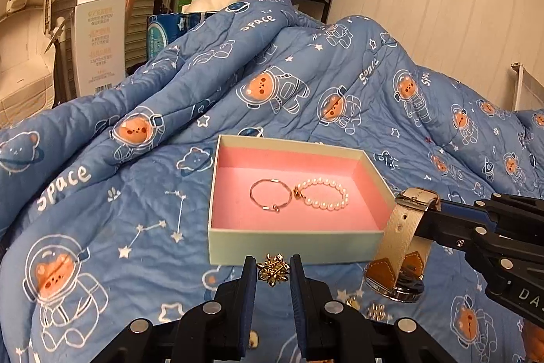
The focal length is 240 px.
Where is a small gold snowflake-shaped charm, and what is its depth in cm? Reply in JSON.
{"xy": [273, 273], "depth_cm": 12.3}
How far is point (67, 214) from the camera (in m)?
0.17
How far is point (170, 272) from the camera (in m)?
0.18
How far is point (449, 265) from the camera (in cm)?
25.1
